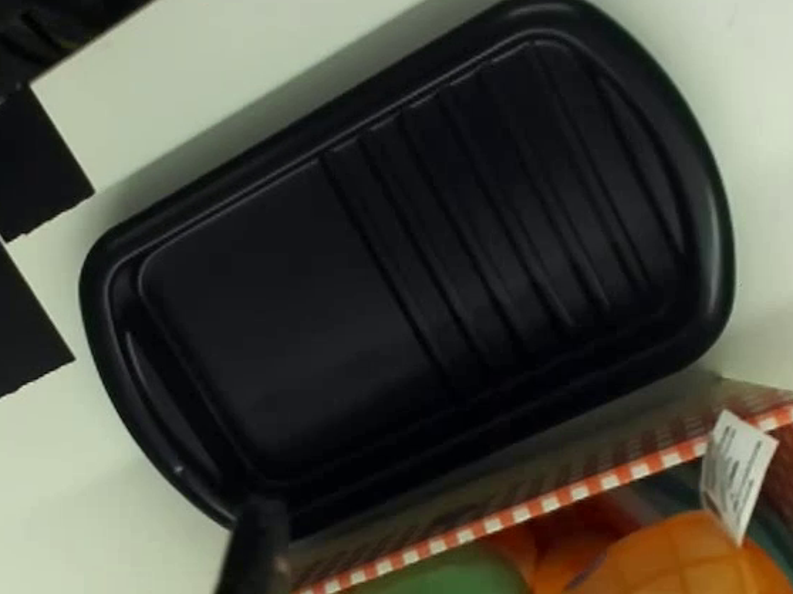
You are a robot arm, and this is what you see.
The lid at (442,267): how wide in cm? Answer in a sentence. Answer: Edge to edge, the lid at (442,267) spans 15.5 centimetres.
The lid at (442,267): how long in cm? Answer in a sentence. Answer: The actual length of the lid at (442,267) is close to 25.6 centimetres.
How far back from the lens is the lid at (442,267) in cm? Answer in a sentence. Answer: From where the picture was taken, the lid at (442,267) is about 43.5 centimetres away.
